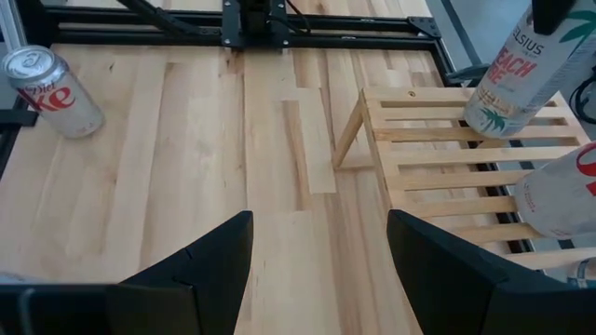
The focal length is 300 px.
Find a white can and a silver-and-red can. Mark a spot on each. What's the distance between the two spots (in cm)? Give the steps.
White can: pixel (538, 57), depth ≈ 23.2 cm
Silver-and-red can: pixel (48, 87), depth ≈ 36.4 cm
Offset in the image plane ≈ 48.9 cm
Depth offset = 36.4 - 23.2 = 13.2 cm
Straight-line distance = √(offset in the image plane² + depth offset²) = √(48.9² + 13.2²) = 50.7 cm
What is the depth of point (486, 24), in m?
2.07
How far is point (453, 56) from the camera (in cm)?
60.2
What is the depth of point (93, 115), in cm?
44.0
